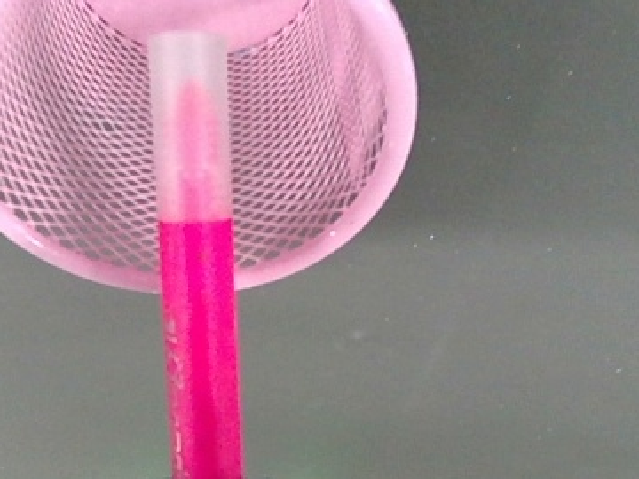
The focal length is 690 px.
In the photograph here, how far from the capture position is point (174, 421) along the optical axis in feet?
0.459

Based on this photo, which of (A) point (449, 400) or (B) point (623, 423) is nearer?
(A) point (449, 400)

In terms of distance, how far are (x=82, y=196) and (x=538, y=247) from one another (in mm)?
206

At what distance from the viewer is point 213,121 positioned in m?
0.131

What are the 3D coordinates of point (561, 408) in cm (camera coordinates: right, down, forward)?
(13.9, 9.8, 40.4)

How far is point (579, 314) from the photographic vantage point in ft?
1.116

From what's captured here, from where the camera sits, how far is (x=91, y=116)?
0.181 m

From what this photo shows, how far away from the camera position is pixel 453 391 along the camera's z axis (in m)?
0.382

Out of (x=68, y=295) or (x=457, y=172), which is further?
(x=68, y=295)

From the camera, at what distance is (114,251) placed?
157 mm

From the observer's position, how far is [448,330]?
1.119 feet

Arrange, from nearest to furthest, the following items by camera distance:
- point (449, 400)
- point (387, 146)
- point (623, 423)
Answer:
point (387, 146) < point (449, 400) < point (623, 423)

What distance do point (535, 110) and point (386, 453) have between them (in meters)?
0.255

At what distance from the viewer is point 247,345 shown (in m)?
0.338

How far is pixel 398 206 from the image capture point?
27.9 centimetres

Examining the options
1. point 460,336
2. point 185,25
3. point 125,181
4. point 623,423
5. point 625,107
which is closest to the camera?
point 125,181

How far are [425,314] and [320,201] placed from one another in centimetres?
18.5

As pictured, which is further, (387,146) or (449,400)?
(449,400)

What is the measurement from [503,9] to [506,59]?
1.8cm

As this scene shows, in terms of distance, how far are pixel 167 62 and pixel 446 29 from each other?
12.4cm

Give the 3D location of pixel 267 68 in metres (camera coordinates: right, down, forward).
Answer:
(-0.016, -0.051, 0.209)

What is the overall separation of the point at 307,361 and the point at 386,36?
10.08 inches

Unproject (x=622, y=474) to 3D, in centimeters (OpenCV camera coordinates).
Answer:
(20.4, 16.0, 47.3)
